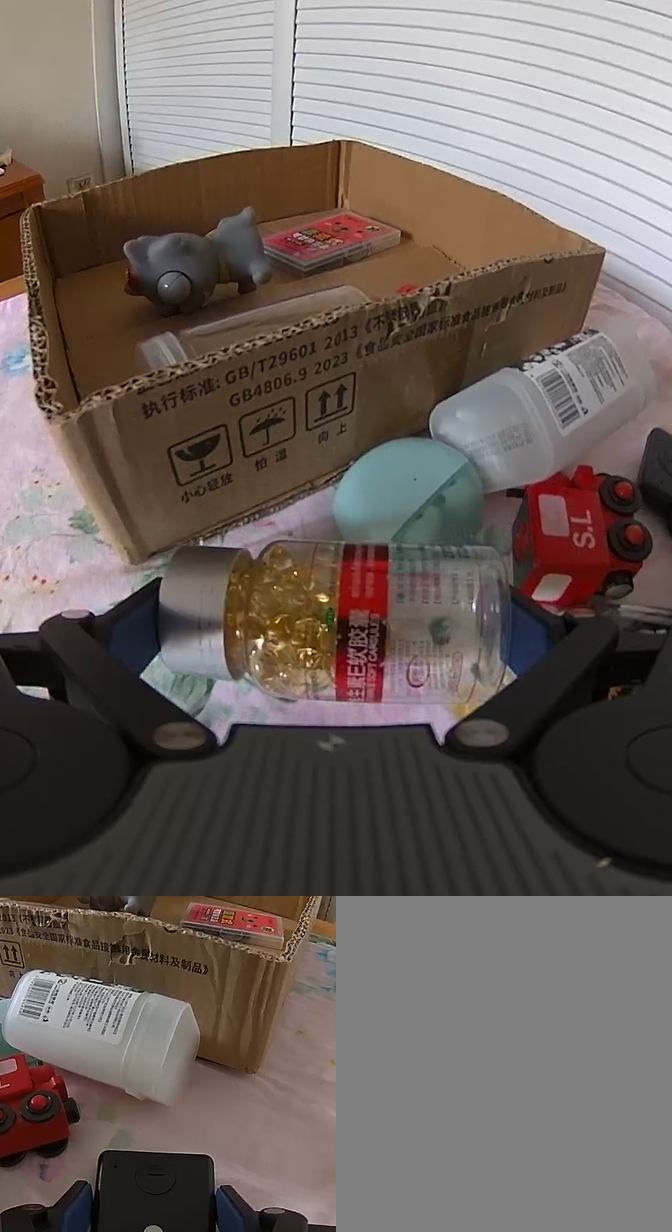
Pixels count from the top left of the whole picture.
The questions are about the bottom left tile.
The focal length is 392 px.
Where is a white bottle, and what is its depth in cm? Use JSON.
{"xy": [105, 1036], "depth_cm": 15.7}
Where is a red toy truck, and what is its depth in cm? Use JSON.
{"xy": [16, 1109], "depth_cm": 17.0}
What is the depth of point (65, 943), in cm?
20.2
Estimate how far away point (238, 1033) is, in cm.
19.7
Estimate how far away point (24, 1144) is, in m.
0.172
